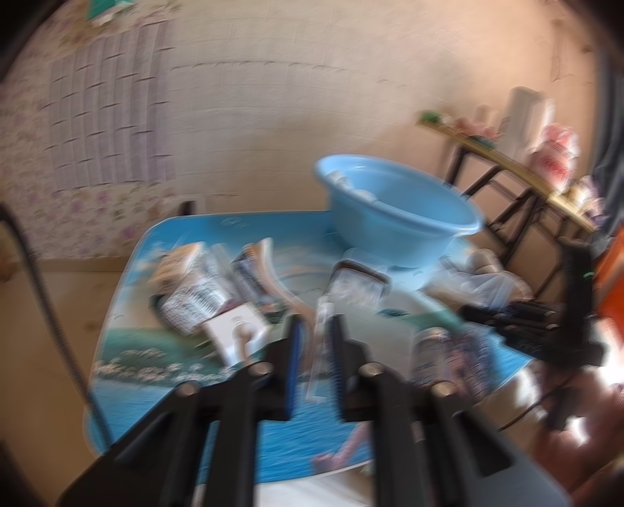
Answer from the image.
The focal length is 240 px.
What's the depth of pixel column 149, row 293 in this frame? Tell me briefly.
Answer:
The camera is 8.4 inches from pixel column 149, row 293.
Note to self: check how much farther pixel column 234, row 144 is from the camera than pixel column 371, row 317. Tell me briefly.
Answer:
Depth difference is 19.1 inches.
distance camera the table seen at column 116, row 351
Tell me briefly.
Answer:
Roughly 6.0 inches.
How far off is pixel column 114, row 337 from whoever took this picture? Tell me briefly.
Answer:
About 6.4 inches from the camera.
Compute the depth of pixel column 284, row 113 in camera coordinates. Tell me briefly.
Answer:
Maybe 25.5 inches.
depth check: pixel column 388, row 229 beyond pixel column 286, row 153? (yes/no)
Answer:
No
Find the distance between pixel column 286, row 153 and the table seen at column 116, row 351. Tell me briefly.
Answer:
Roughly 29.1 inches.
